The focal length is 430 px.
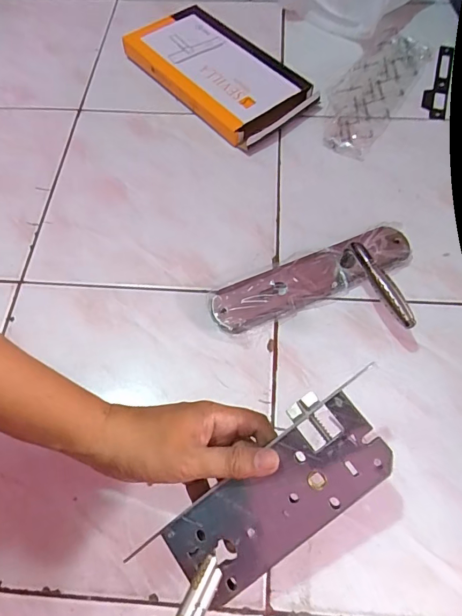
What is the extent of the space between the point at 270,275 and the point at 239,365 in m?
0.111

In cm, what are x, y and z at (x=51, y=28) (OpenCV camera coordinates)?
(-31.1, -48.6, 74.2)

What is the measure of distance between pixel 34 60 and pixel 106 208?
355mm

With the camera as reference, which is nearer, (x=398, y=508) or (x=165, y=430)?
(x=165, y=430)

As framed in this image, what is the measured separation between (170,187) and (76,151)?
157 millimetres

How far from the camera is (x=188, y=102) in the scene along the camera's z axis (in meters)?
0.633

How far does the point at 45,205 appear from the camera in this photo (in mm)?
564

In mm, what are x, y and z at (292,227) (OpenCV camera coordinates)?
(79, -103, 548)

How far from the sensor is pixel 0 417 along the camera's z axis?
298mm

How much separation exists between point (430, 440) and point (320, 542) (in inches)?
5.81

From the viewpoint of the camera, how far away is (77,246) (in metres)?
0.529

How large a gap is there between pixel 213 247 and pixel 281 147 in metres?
0.201

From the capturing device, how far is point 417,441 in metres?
0.420

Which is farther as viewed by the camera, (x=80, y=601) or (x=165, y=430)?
(x=80, y=601)

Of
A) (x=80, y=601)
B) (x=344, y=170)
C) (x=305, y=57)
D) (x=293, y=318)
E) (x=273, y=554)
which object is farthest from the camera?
(x=305, y=57)

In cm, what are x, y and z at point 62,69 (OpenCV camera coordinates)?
(-27.1, -38.4, 68.8)

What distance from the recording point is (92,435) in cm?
30.2

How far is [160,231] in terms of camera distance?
53.2 centimetres

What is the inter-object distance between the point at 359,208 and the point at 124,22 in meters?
0.552

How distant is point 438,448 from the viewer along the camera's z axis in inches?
16.43

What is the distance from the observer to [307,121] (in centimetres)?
62.7

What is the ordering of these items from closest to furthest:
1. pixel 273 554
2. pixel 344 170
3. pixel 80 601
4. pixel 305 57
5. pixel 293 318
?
pixel 273 554, pixel 80 601, pixel 293 318, pixel 344 170, pixel 305 57
